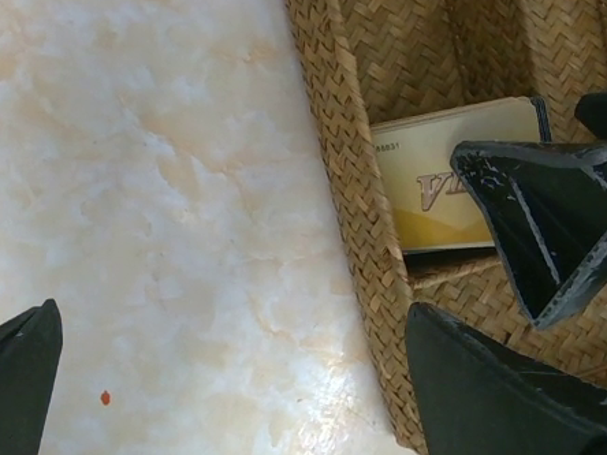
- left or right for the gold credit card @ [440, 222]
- right
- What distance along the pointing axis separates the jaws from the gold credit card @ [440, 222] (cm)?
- 9.4 centimeters
